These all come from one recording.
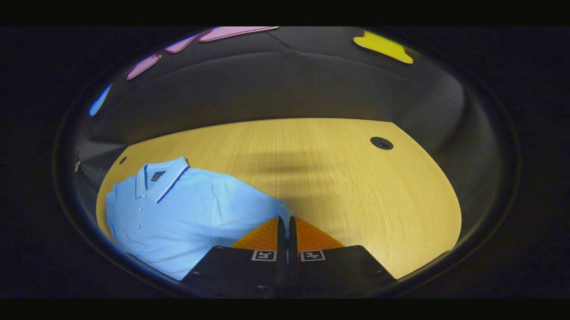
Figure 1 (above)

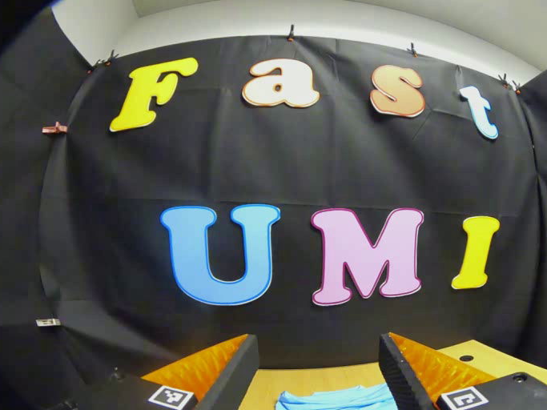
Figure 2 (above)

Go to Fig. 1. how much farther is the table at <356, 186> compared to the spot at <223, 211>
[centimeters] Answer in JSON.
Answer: {"answer_cm": 2.8}
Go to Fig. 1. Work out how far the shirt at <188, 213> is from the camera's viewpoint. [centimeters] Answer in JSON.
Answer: {"answer_cm": 14.8}
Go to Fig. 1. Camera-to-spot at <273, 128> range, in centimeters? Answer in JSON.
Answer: {"answer_cm": 30.1}
